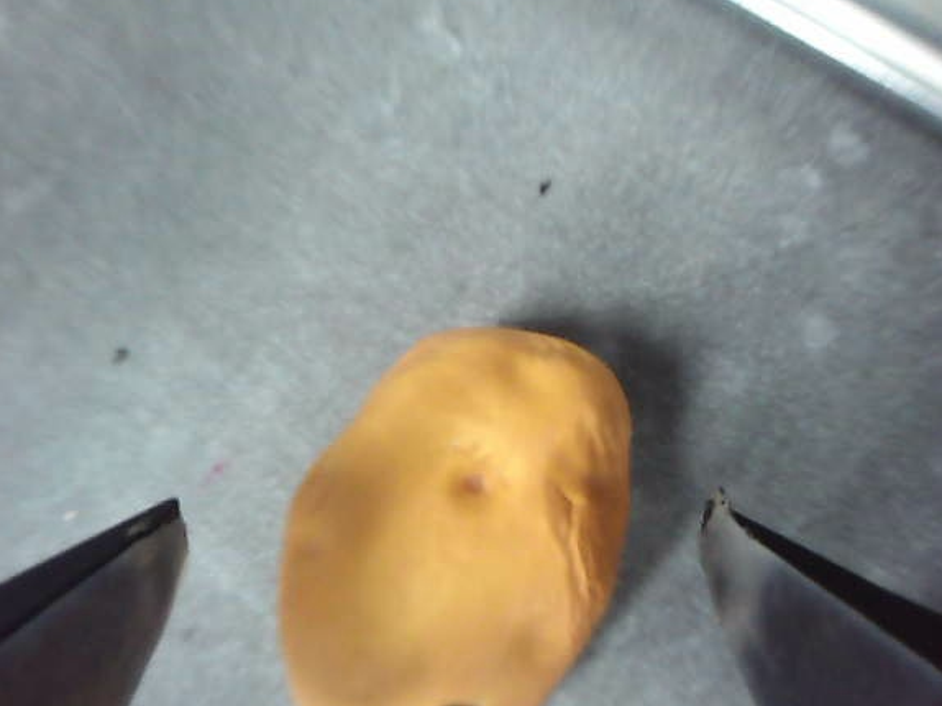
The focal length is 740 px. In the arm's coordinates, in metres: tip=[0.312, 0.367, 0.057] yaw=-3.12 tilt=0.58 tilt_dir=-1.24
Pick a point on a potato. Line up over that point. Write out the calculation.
Potato: at (458, 536)
Spot straight below the gripper: (445, 519)
Gap right in the picture: about 0.004 m
Gap up in the picture: about -0.003 m
Picture right, in the arm's axes = (cos(yaw), sin(yaw)) = (cos(-3.12), sin(-3.12)) = (-1.000, -0.022)
Picture up, in the arm's axes = (-sin(yaw), cos(yaw)) = (0.022, -1.000)
Move = gap right * picture right + gap up * picture up = 0.004 * (-1.000, -0.022) + (-0.003) * (0.022, -1.000) = (-0.004, 0.003) m
New position = tip + move = (0.312, 0.367) + (-0.004, 0.003) = (0.308, 0.370) m
Distance to move = sqrt((-0.004)^2 + 0.003^2) = 0.005 m
Lined up to begin with (within 0.02 m)? 0.005 < 0.02, so yes
